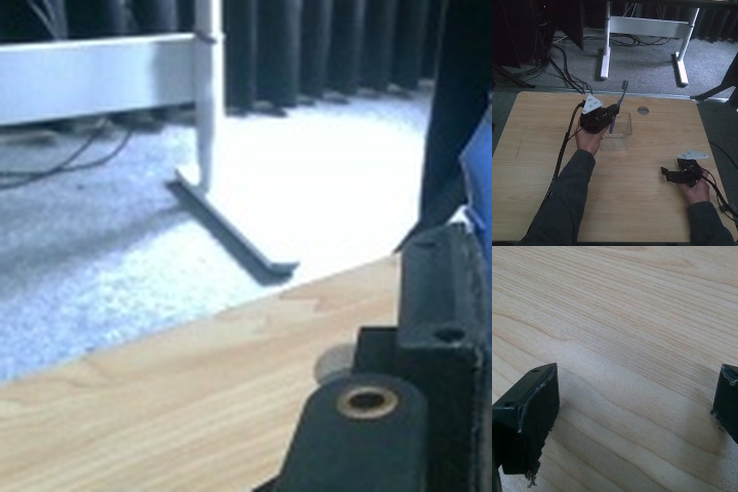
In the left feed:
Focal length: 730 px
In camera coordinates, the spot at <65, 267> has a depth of 1.54m.
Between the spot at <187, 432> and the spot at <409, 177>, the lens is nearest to the spot at <187, 432>.
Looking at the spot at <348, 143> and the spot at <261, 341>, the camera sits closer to the spot at <261, 341>.
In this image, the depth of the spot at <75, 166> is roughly 1.94m.
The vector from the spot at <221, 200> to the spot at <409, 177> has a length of 0.55m.
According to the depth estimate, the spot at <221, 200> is 1.72m from the camera.
